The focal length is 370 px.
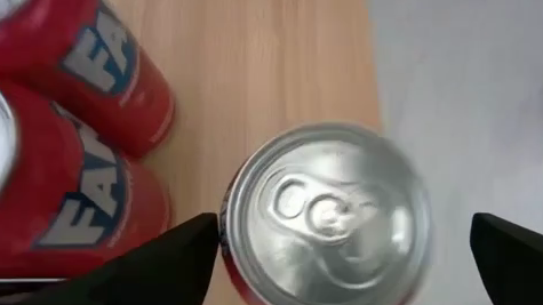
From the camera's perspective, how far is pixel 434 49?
0.974 ft

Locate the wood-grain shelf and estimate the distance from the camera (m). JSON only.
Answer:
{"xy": [270, 47], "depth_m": 0.258}

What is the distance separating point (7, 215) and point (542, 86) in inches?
13.59

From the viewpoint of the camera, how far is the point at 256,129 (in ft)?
0.779

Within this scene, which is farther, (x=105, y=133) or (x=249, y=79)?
(x=249, y=79)

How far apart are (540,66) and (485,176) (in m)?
0.111

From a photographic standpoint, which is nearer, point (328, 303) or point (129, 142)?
point (328, 303)

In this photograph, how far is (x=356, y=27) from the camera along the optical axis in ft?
0.849

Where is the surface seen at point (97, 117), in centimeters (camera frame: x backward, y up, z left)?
(-17.6, 1.6, 7.8)

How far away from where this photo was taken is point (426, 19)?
307mm

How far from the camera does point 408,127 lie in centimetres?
27.6

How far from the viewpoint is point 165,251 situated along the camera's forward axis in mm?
80

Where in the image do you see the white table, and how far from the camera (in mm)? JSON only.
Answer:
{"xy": [487, 90], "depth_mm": 281}

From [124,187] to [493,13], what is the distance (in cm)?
32.1

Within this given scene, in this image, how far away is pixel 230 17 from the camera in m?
0.268

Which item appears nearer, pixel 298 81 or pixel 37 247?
pixel 37 247

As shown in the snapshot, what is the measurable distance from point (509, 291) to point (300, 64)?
0.197 metres

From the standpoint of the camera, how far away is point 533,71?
0.931 ft

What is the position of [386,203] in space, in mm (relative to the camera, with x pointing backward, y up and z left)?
(-93, -13, -30)
